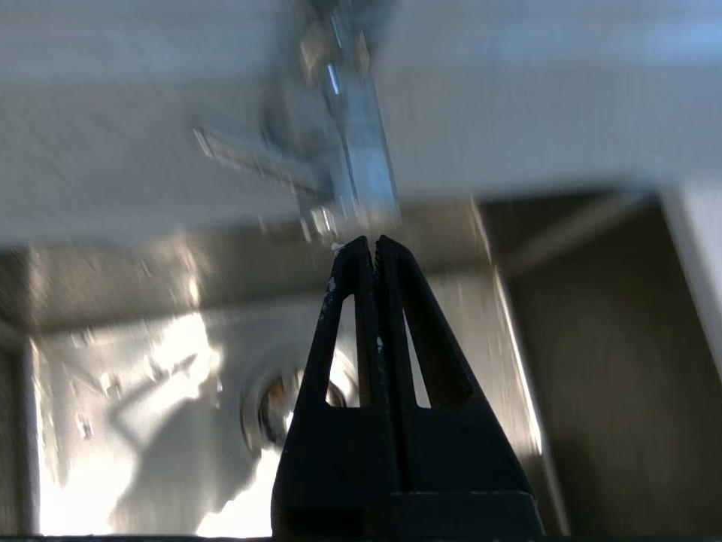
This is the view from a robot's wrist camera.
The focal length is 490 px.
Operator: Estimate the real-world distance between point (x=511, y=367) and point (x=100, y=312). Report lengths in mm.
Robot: 380 mm
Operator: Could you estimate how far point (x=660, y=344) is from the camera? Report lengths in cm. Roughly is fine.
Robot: 36 cm
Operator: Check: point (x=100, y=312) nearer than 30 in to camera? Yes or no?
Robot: yes
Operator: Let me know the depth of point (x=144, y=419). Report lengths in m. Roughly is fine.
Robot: 0.41 m
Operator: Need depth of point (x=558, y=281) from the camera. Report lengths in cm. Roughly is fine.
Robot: 43 cm
